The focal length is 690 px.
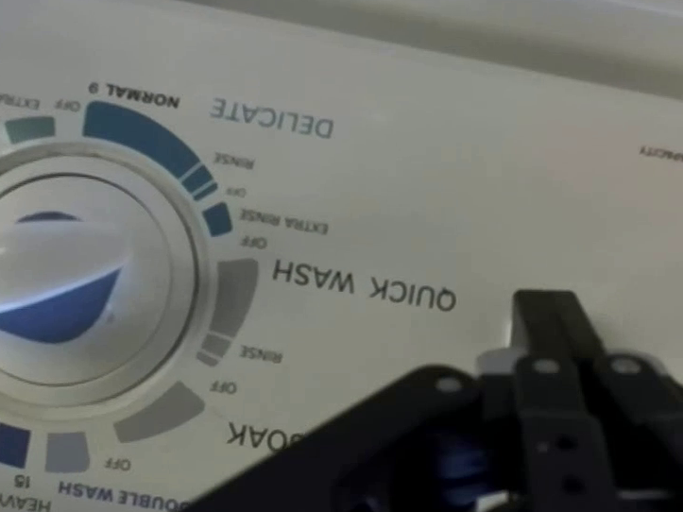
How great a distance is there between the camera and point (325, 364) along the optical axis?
176 millimetres

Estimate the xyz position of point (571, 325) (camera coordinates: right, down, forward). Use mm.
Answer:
(49, 15, 143)

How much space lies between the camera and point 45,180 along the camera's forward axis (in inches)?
7.24

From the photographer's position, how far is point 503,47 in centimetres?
21.2

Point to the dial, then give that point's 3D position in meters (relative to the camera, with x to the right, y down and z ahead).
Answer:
(48,275), at (-0.060, 0.004, 0.152)

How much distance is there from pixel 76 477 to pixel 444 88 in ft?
0.45

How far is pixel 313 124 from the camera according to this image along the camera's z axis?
186 millimetres

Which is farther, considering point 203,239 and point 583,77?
point 583,77

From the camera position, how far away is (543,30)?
20.8 centimetres

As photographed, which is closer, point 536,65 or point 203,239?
point 203,239

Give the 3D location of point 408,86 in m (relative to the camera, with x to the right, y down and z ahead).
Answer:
(0.018, -0.046, 0.188)

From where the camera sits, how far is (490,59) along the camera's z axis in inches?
8.43

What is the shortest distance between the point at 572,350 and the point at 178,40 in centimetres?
13.2

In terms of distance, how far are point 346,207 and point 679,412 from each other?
0.10m

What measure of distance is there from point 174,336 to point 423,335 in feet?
0.20

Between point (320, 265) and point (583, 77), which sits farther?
point (583, 77)

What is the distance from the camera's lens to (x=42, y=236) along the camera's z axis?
15.4 centimetres

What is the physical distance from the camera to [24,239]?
0.15 meters
